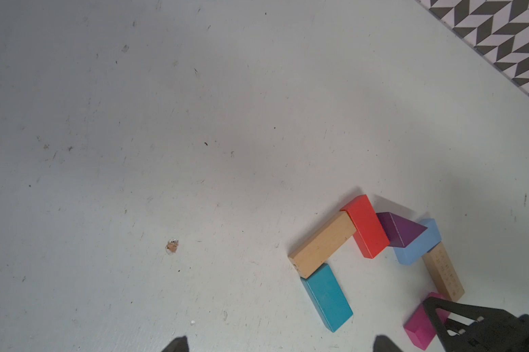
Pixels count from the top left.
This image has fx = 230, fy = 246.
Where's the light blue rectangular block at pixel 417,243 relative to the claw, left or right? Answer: Right, no doubt.
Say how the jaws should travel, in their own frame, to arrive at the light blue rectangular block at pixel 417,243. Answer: Shift 7.2 inches to the right, 2.7 inches down and 6.3 inches forward.
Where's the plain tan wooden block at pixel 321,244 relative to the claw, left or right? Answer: Right, no doubt.
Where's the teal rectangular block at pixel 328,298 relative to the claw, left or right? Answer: Right, no doubt.
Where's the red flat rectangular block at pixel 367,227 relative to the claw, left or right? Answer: Right, no doubt.
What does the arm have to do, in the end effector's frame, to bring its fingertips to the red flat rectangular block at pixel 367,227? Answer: Measured from the fingertips in the end effector's frame, the red flat rectangular block at pixel 367,227 lies 4.5 inches to the right, 1.7 inches down and 6.0 inches forward.
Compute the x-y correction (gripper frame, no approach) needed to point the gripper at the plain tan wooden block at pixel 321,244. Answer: In the gripper's frame, pointing the fingers straight at the plain tan wooden block at pixel 321,244 calls for a shift of 2.4 inches to the right and 1.9 inches down.
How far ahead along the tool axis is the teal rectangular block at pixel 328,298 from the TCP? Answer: Something like 4.1 inches.
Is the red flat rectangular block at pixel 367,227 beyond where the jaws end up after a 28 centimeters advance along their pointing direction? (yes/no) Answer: No
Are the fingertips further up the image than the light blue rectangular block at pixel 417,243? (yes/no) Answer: No.
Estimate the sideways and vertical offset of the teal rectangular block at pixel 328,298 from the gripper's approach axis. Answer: The in-plane displacement from the gripper axis to the teal rectangular block at pixel 328,298 amounts to 2.6 inches to the right and 3.7 inches down.
